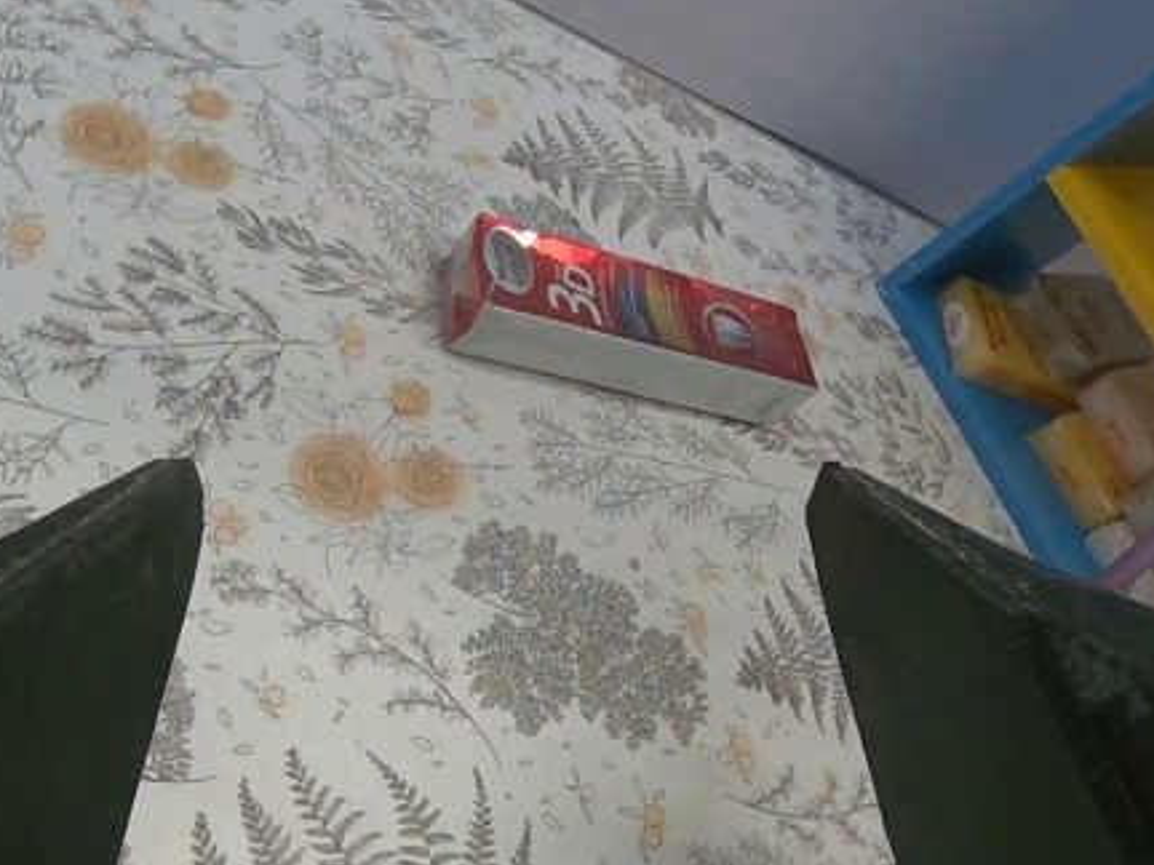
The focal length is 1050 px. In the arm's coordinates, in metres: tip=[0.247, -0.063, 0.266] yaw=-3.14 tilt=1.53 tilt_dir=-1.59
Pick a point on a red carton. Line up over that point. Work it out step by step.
Red carton: pixel (623, 319)
Going straight down, the gripper lands at: (101, 838)
Error right in the image ≈ 0.175 m
Error up in the image ≈ 0.248 m
Image right, in the arm's axes = (cos(yaw), sin(yaw)) = (cos(-3.14), sin(-3.14)) = (-1.000, -0.002)
Image up, in the arm's axes = (-sin(yaw), cos(yaw)) = (0.002, -1.000)
Move = error right * image right + error up * image up = 0.175 * (-1.000, -0.002) + 0.248 * (0.002, -1.000) = (-0.175, -0.248) m
Goal = tip + move = (0.247, -0.063) + (-0.175, -0.248) = (0.072, -0.311) m
Distance to move = sqrt((-0.175)^2 + (-0.248)^2) = 0.304 m
Lined up before the move (within 0.02 m)? 0.304 >= 0.02, so no
